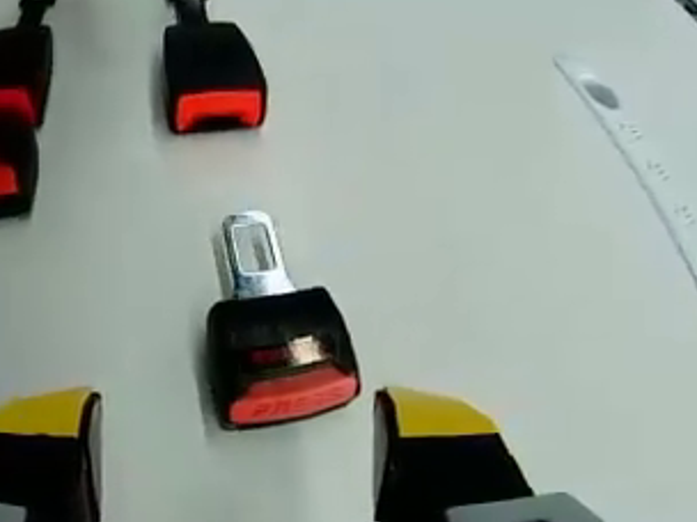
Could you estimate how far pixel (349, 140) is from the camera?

258mm

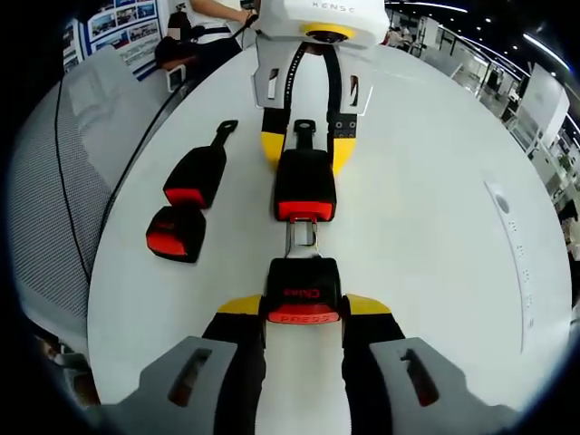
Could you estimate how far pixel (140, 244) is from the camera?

148mm

